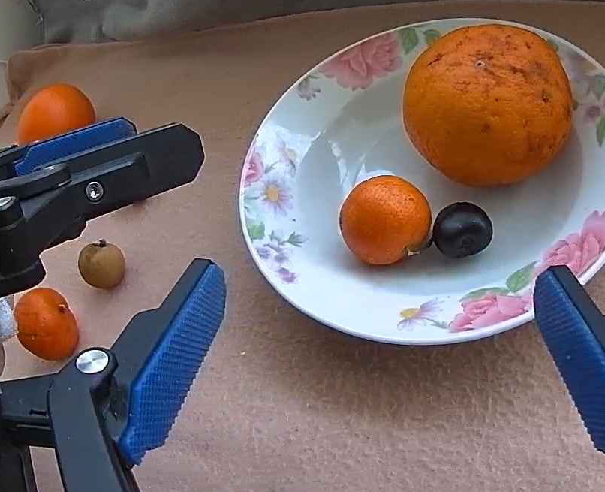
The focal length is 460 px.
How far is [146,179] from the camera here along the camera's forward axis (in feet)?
0.433

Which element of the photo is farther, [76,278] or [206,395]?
[76,278]

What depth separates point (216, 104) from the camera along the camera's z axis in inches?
12.34

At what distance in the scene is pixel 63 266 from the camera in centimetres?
29.3

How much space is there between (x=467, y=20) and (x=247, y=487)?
0.254m

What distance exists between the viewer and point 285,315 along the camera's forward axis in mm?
209

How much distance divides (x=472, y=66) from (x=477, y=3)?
13.0 cm

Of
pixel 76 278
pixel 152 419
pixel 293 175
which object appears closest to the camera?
pixel 152 419

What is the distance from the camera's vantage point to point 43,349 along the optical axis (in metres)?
0.225

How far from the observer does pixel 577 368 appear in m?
0.082

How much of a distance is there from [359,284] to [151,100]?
0.258m

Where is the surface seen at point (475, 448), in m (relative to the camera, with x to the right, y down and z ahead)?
(0.058, 0.076, 0.148)

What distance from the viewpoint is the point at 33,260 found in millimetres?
101

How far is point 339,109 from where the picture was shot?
240 millimetres

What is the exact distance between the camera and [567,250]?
0.488 feet

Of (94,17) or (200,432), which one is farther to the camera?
(94,17)

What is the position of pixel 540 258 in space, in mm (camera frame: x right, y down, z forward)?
(87, 7, 156)

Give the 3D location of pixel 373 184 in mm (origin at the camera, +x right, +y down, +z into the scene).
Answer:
(28, -24, 180)

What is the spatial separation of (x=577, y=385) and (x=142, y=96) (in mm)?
373

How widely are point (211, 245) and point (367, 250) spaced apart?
102 millimetres

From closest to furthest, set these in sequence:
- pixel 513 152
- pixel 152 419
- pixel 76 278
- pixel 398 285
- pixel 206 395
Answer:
pixel 152 419, pixel 513 152, pixel 398 285, pixel 206 395, pixel 76 278

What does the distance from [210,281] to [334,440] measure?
95 millimetres

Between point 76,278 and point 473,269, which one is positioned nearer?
point 473,269
